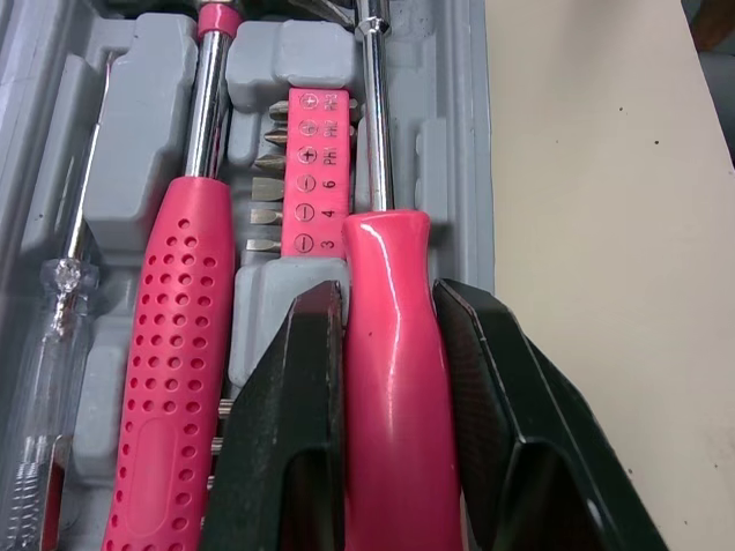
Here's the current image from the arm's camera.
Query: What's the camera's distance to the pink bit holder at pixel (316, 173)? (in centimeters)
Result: About 10.4 centimeters.
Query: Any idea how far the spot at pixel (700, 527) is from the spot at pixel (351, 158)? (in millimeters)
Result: About 123 millimeters.
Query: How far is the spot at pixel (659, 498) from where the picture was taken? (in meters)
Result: About 0.110 meters.
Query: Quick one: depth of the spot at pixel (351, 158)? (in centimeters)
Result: About 11.1 centimeters.
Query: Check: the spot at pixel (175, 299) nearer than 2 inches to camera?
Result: Nope.
